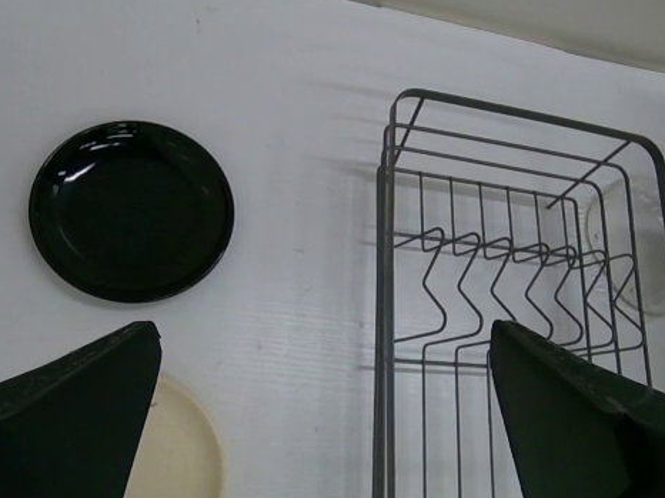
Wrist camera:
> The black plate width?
15.0 cm.
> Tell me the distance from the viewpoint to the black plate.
44.0 cm.
